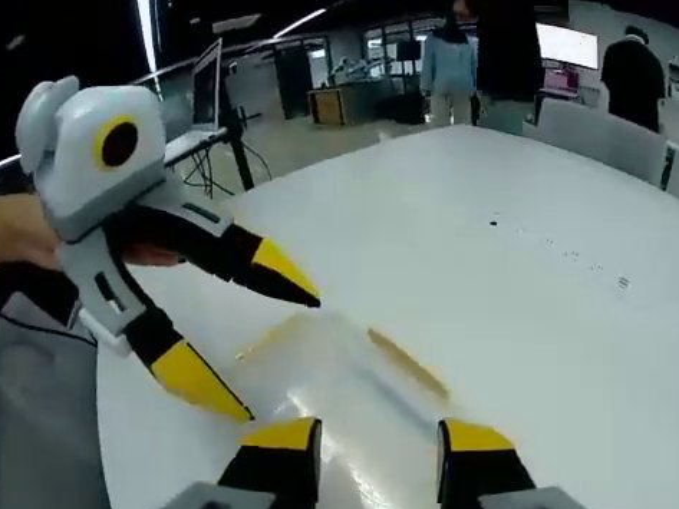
### What's the depth to the surface at (x=458, y=151)? Answer in a sentence.
I'd say 707 millimetres.

### Estimate the real-world distance between the surface at (x=458, y=151) and the surface at (x=220, y=429). Answer in a sentence.
I get 768 millimetres.

### Is the surface at (x=220, y=429) more in the foreground than the surface at (x=328, y=105)? Return a boolean.
true

